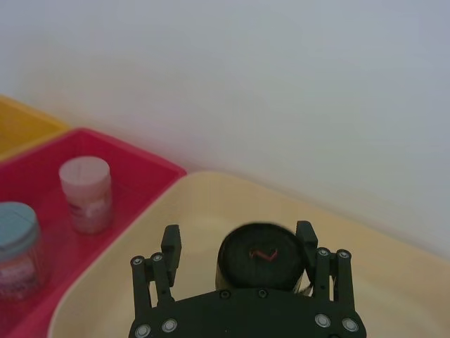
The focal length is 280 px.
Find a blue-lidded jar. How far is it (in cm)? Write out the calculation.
Pixel: (22, 274)
Endpoints: (22, 203), (22, 298)
Apparent size = 298 - 203 = 95 px
Real size ~ 8.9 cm
Depth = focal length * real size / apparent size = 280 * 8.9 / 95 = 26.2 cm
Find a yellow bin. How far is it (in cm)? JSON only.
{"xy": [27, 127], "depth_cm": 40.3}
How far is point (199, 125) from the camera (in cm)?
36.9
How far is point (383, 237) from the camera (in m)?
0.313
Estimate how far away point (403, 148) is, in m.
0.292
